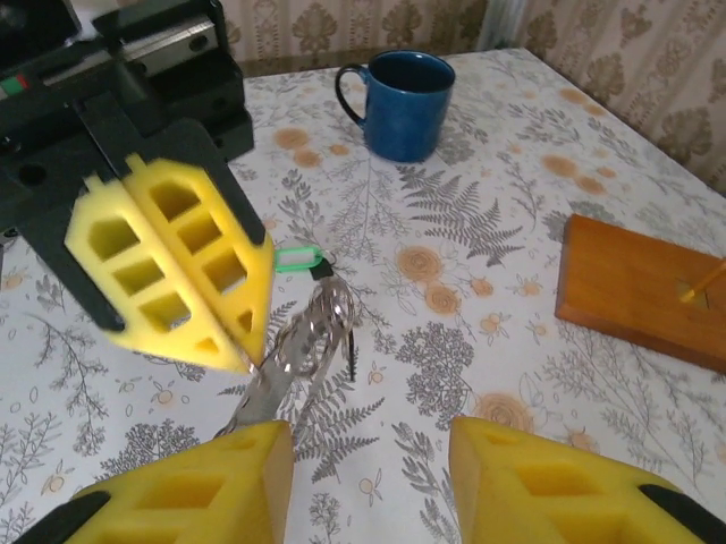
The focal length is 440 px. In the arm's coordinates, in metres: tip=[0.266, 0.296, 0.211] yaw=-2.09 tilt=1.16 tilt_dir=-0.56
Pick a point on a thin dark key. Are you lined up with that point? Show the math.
Thin dark key: pixel (352, 354)
Where the gripper would land if lowered straight down: below the picture
Offset right in the picture ≈ 0.009 m
Offset up in the picture ≈ 0.135 m
Picture right, in the arm's axes = (cos(yaw), sin(yaw)) = (cos(-2.09), sin(-2.09)) = (-0.496, -0.868)
Picture up, in the arm's axes = (-sin(yaw), cos(yaw)) = (0.868, -0.496)
Move = offset right × picture right + offset up × picture up = 0.009 × (-0.496, -0.868) + 0.135 × (0.868, -0.496) = (0.113, -0.075) m
New position = tip + move = (0.266, 0.296) + (0.113, -0.075) = (0.379, 0.221) m
Length of the move = √(0.113² + (-0.075)²) = 0.136 m
Lined up (within 0.02 m)? 0.136 ≥ 0.02, so no
